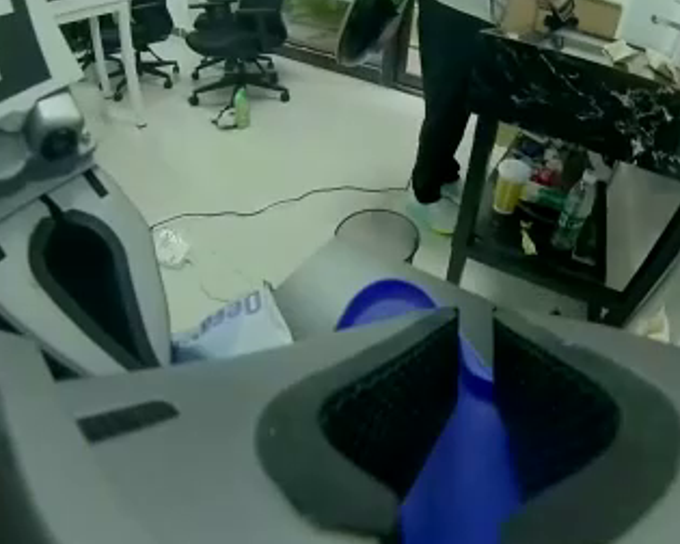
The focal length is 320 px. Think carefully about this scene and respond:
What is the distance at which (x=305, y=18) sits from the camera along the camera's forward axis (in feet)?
7.735

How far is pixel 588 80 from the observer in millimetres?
314

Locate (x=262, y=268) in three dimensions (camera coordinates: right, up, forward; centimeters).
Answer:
(-27.5, 0.6, 125.9)

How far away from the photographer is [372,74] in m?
2.214

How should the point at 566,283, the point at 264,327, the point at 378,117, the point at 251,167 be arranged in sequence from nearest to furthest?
the point at 264,327, the point at 566,283, the point at 251,167, the point at 378,117

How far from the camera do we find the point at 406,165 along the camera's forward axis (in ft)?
5.180

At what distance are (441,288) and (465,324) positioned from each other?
0.029 meters

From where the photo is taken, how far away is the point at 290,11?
2404 mm

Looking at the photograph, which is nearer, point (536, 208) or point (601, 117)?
point (601, 117)

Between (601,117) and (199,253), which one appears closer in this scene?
(601,117)

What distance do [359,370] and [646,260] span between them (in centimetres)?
72.9

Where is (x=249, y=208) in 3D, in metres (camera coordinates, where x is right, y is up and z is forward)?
(-0.390, 0.252, 1.453)

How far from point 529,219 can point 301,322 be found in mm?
772

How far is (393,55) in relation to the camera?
2004 millimetres

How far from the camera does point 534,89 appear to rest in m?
0.379

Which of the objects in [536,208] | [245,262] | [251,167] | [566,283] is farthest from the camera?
[251,167]

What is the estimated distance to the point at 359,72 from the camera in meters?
2.261

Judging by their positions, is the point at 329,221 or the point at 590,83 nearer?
the point at 590,83

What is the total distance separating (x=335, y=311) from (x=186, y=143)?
192.1 cm

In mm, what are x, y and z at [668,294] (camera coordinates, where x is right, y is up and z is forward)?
(616, -105, 449)

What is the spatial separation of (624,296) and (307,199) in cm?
124.8

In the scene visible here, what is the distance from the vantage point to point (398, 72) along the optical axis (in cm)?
210.7

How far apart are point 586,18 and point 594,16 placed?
0.146ft
